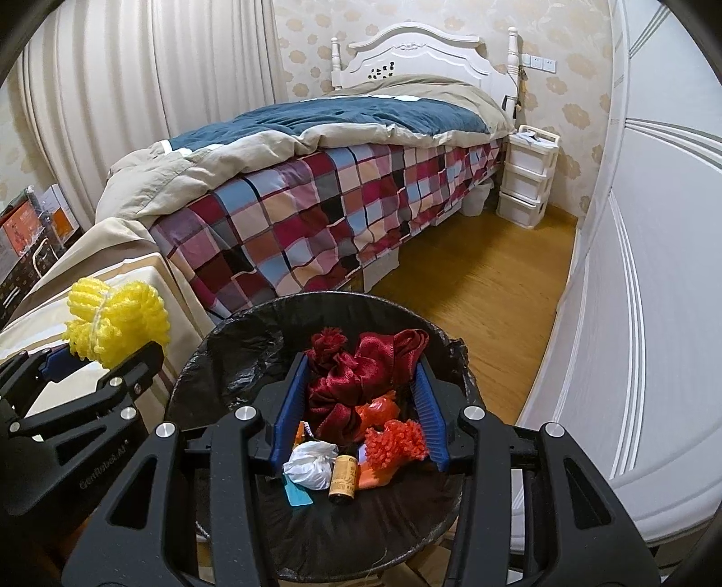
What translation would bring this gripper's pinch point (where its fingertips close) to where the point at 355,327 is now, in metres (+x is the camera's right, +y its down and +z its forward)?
(-0.008, 0.001, 0.163)

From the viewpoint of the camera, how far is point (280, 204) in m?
0.514

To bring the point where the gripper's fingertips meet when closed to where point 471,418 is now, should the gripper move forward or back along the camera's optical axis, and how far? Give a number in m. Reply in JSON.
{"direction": "back", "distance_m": 0.059}

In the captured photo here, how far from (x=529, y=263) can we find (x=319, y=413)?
1407 millimetres

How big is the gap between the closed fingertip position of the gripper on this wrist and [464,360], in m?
0.117

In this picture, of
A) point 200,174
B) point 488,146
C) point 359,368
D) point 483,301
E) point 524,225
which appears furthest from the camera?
point 524,225

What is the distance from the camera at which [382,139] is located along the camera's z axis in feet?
2.061

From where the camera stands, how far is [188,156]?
38.4cm

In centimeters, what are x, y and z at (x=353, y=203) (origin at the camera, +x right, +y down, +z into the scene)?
(-2.1, -22.0, 67.0)

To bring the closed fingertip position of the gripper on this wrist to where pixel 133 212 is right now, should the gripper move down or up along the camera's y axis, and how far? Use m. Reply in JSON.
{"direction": "up", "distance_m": 0.163}

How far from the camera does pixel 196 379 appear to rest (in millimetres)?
230

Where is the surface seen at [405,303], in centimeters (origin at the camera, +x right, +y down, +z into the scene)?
(16.9, 4.4, 106.7)

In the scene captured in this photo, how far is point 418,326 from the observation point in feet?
0.860

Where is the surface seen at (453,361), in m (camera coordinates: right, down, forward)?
(0.078, 0.059, 0.221)

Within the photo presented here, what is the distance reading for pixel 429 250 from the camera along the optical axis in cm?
129.4

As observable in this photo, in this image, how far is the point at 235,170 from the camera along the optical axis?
43.3cm

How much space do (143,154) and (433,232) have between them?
1425mm

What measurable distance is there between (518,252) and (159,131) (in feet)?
7.732

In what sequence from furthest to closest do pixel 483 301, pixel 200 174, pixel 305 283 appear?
pixel 483 301 > pixel 305 283 > pixel 200 174

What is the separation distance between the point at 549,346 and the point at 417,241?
804 mm

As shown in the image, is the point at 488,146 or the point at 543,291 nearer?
the point at 543,291

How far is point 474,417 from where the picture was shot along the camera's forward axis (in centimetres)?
7.1

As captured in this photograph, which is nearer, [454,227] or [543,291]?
[543,291]

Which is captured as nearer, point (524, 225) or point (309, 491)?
point (309, 491)

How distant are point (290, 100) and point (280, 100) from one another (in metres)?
0.121

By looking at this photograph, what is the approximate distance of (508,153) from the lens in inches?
49.78

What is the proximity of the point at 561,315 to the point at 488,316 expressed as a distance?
0.294 metres
